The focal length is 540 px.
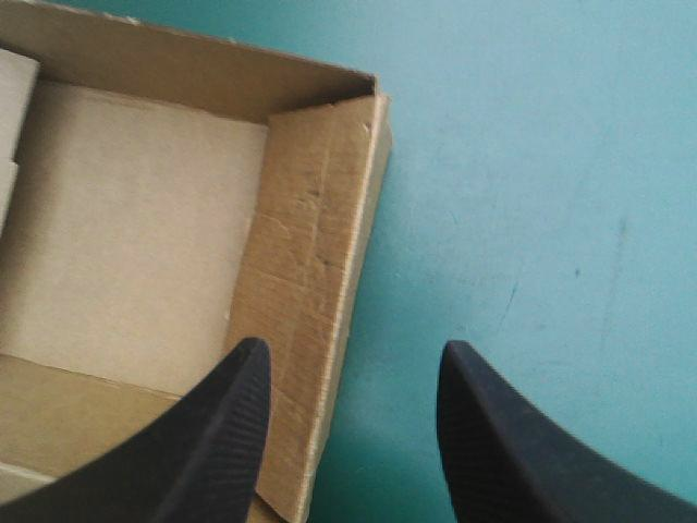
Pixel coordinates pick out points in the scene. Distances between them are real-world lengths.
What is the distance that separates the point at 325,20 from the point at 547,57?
0.462 ft

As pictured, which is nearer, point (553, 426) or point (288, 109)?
point (553, 426)

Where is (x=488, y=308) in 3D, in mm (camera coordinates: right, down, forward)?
(83, 43, 319)

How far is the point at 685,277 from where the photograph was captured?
31.2 cm

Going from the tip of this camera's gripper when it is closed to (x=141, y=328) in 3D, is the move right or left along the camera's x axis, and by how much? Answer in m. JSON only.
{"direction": "left", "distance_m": 0.125}

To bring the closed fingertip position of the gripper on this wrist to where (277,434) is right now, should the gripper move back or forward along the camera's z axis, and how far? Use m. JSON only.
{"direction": "forward", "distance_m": 0.120}

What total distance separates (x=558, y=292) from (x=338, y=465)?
0.164 metres

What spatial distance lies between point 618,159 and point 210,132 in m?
0.247

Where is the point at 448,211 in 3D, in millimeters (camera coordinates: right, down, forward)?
(61, -15, 327)

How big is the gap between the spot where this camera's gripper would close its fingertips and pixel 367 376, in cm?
20.4

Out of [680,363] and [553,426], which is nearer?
[553,426]

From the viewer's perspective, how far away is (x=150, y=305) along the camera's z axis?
325 millimetres

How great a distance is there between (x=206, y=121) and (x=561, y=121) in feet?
0.714

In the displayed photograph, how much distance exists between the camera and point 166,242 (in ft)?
1.081

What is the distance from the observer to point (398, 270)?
1.066ft

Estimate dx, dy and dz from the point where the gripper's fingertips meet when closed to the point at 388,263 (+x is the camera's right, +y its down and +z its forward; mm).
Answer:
(23, -16, 203)

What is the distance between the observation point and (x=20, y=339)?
32.5 cm

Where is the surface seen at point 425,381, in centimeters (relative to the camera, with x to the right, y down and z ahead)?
(4.6, 8.6, 31.7)

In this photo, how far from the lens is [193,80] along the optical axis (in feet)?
0.937

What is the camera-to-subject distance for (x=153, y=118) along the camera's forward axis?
13.19 inches

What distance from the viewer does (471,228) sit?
32.5 centimetres

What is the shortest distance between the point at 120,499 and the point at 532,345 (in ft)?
0.941

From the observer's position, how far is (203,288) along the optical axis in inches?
12.83

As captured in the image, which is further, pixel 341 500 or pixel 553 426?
pixel 341 500

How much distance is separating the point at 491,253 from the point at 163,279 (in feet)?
0.650
